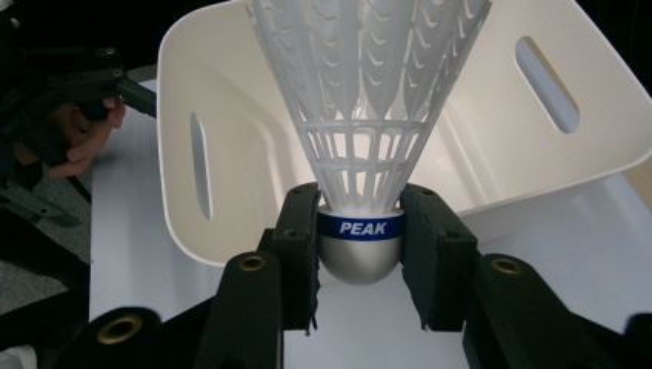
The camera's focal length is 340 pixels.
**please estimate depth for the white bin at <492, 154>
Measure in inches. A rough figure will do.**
Roughly 13 in.

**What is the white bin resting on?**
A white surface

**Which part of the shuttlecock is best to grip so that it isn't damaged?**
The firm rounded base, not the skirt

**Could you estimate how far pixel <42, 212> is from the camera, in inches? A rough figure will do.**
8 in from the camera.

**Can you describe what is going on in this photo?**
A black two-fingered gripper is holding a white shuttlecock by its rounded base, which has a blue band reading PEAK. Behind it, a white bin with slotted handles sits on a white surface. At the left, part of a hand is visible holding some dark equipment.

